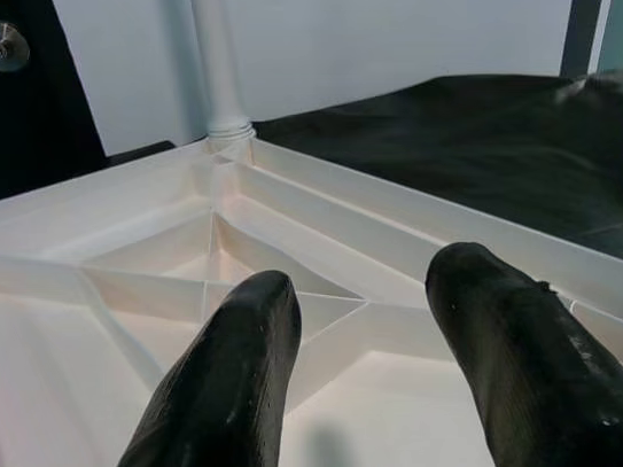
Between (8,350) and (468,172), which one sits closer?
(8,350)

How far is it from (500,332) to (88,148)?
593 millimetres

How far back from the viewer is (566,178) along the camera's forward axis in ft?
1.304

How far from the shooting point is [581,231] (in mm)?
326

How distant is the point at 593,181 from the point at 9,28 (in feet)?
2.099

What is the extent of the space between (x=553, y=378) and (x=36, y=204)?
354 millimetres

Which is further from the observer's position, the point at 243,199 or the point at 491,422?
the point at 243,199

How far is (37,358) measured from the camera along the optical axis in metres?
0.235

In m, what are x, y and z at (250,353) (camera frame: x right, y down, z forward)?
(-0.009, 0.017, 0.067)

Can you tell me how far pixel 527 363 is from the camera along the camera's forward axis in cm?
6.4

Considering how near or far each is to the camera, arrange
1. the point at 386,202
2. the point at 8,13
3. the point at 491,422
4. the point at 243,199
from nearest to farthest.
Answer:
the point at 491,422, the point at 386,202, the point at 243,199, the point at 8,13

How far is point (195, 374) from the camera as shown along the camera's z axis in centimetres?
6.4

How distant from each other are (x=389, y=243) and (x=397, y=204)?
3.8cm

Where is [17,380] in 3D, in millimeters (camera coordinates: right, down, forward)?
(-137, 69, 221)

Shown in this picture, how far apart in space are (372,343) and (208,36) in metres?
0.354

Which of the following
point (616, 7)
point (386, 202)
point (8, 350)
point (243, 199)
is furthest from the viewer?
point (616, 7)

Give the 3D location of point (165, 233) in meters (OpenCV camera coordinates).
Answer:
(-0.097, 0.000, 0.315)

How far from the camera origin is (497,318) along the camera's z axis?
0.238ft

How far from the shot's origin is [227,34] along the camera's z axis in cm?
44.3

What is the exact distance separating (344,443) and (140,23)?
1.726ft

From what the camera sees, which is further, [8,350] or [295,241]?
[295,241]

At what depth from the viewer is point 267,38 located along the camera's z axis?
23.18 inches

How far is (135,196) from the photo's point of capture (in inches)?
15.01
